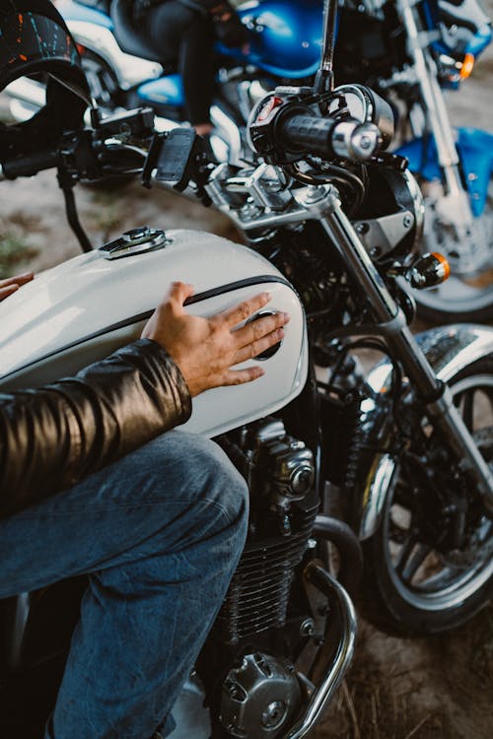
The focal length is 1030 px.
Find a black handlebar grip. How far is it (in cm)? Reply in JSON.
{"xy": [308, 134], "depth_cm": 122.3}
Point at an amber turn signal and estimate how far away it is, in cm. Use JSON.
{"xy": [429, 271], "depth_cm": 160.4}
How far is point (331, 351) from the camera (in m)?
1.77
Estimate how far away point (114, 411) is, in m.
1.19
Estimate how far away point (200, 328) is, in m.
1.28
